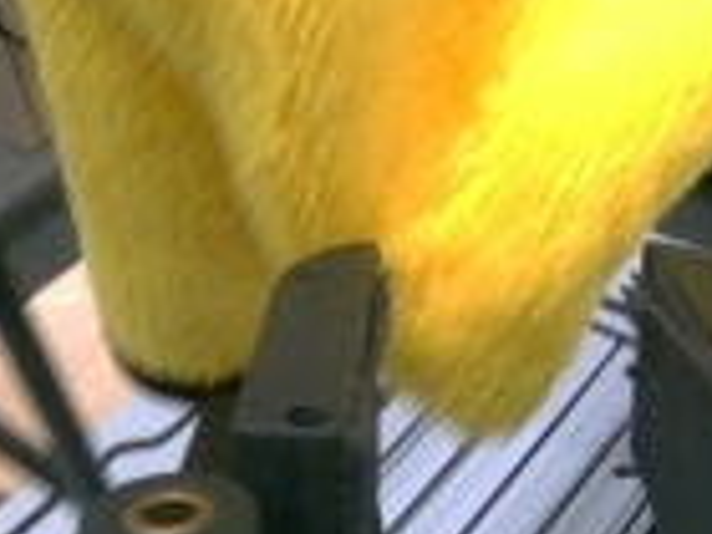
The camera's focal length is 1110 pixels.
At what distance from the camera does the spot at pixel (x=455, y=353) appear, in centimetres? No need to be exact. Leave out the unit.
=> 11
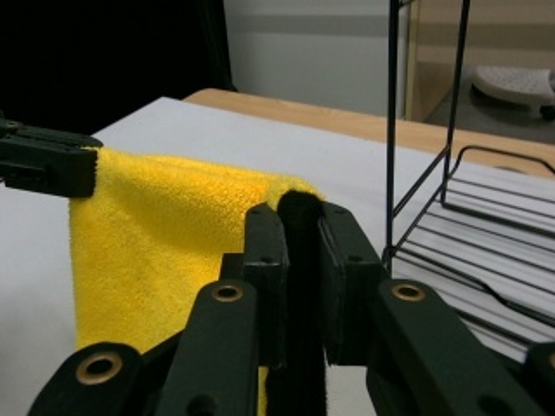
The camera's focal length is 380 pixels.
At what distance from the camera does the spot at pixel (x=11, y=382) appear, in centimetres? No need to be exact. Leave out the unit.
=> 27
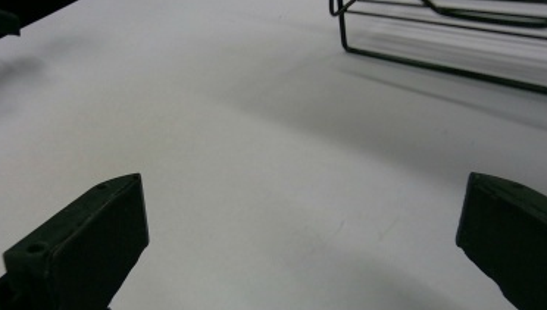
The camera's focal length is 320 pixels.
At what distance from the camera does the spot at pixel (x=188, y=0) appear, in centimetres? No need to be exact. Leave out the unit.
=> 42
